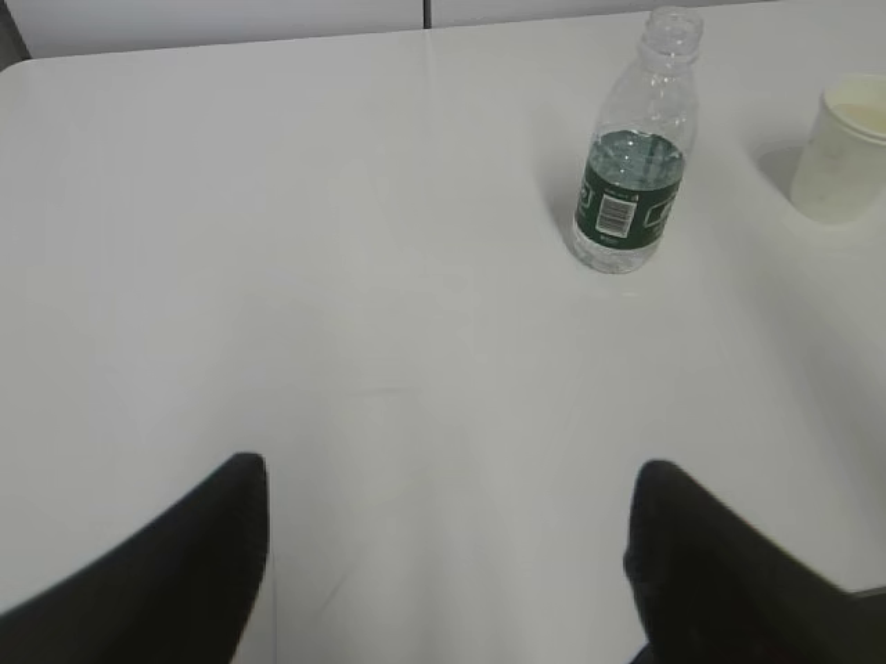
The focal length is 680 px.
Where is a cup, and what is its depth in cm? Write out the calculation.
Location: (843, 145)
Opposite edges: (836, 82), (836, 223)
Apparent size = 223 - 82 = 141 px
True size ≈ 9.6 cm
Depth = focal length × true size / apparent size = 680 × 9.6 / 141 = 46.3 cm
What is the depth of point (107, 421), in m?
0.398
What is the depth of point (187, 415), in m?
0.399
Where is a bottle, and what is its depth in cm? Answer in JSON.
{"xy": [633, 158], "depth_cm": 39.3}
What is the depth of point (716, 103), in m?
0.588
